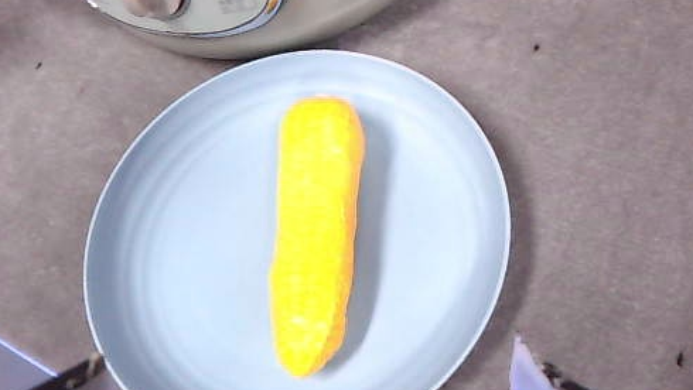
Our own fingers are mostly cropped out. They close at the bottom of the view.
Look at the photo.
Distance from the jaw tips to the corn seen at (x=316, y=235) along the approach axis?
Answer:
The fingertips would come level with the corn seen at (x=316, y=235) after a forward move of 143mm.
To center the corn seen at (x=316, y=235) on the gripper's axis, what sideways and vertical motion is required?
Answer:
To line the gripper up with the corn seen at (x=316, y=235) in its own frame, it should move 1mm to the right and 21mm down.
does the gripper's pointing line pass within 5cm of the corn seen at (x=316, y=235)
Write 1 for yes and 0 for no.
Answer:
1
